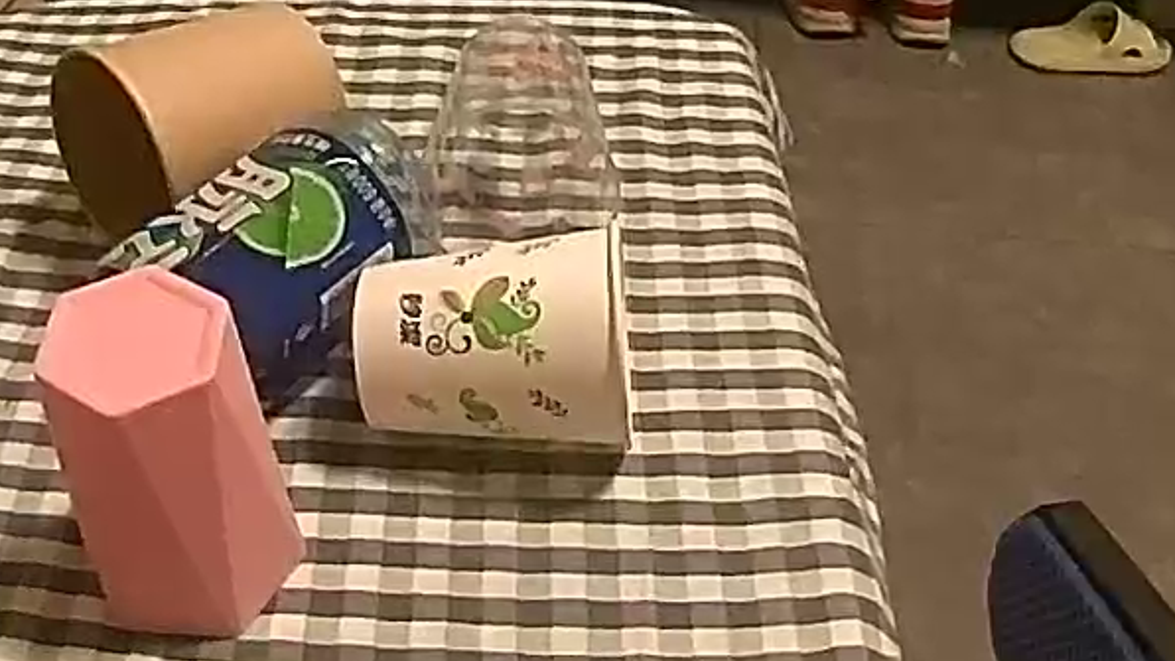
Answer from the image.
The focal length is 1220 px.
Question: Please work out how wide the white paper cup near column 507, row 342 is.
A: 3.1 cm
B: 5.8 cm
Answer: B

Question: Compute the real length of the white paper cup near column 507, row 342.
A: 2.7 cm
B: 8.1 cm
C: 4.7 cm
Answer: B

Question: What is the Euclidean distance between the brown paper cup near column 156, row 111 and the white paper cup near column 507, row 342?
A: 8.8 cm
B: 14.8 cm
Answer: B

